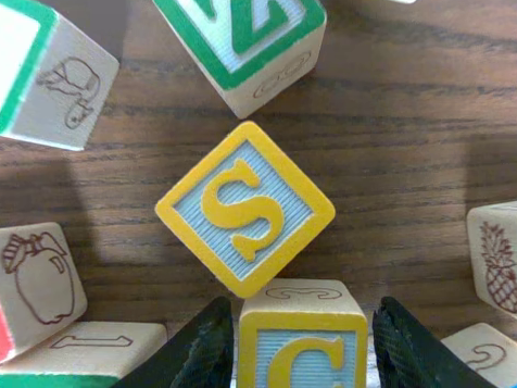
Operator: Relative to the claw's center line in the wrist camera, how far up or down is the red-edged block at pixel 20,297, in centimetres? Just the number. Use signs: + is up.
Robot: 1.5
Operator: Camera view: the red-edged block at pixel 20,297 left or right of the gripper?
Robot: left
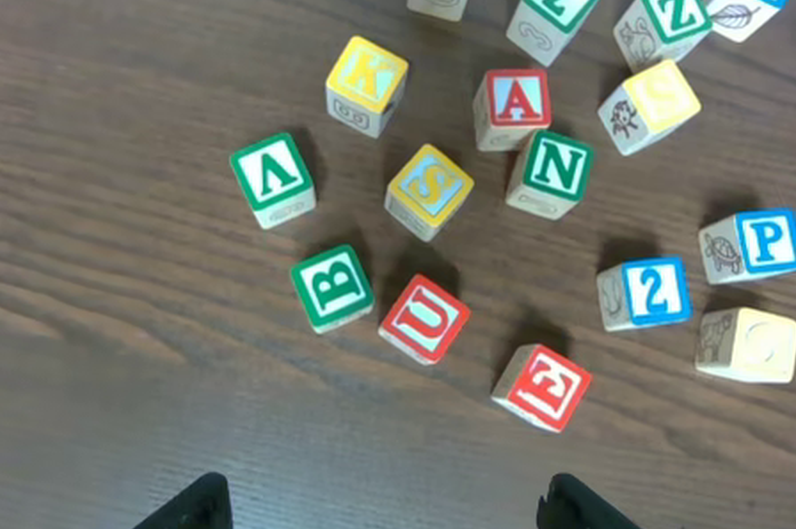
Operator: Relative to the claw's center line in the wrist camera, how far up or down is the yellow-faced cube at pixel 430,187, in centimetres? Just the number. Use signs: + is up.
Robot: 0.4
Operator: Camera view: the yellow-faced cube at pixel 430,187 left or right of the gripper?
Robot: right
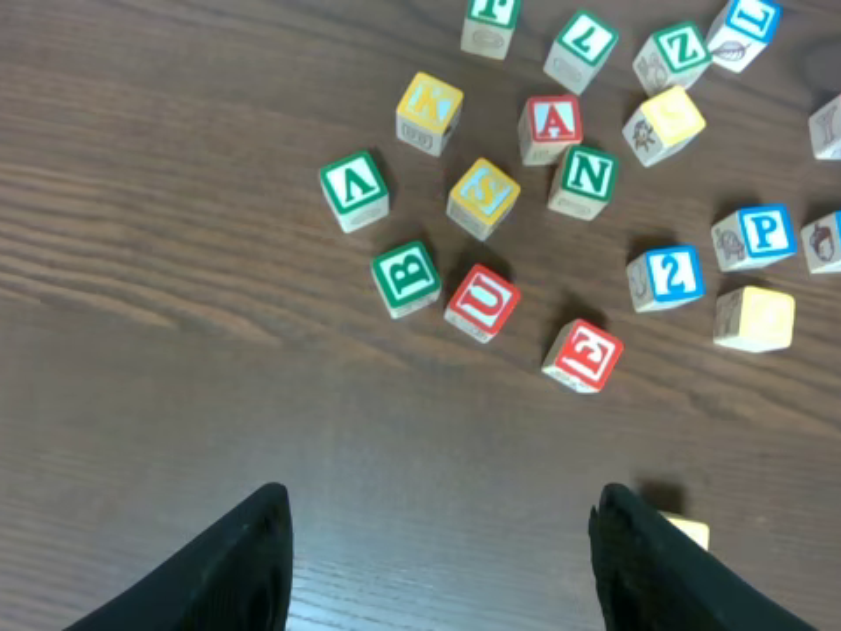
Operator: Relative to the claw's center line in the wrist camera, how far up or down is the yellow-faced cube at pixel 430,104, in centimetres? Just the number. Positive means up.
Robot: 3.8
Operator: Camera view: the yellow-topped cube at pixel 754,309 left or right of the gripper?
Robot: right
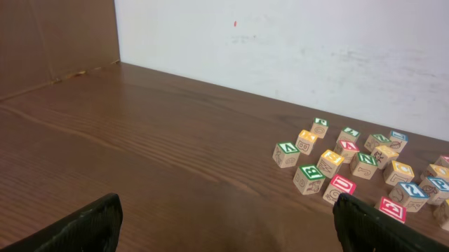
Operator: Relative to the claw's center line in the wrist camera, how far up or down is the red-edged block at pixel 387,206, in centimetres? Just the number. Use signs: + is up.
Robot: -15.0
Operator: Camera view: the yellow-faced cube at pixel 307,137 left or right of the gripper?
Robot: right
